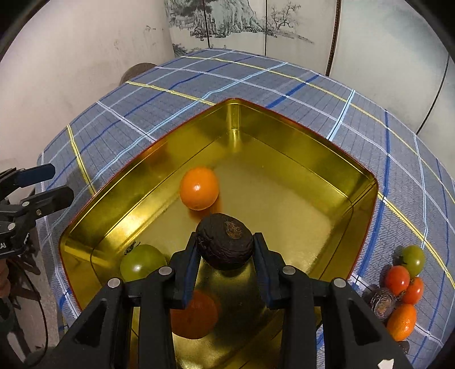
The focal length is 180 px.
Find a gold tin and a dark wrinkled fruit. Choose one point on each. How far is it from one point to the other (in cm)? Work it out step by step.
Gold tin: at (284, 136), depth ≈ 16.6 cm
Dark wrinkled fruit: at (225, 241), depth ≈ 10.1 cm
Offset across the image ≈ 10.6 cm
Depth offset = 16.6 − 10.1 = 6.5 cm
Straight-line distance = √(offset across the image² + depth offset²) = √(10.6² + 6.5²) = 12.4 cm
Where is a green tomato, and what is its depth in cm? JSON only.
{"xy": [142, 260], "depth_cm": 10.5}
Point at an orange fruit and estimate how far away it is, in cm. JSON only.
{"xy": [199, 188], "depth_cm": 13.7}
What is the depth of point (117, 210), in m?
0.145
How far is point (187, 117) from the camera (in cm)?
24.0
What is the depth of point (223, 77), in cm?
31.6
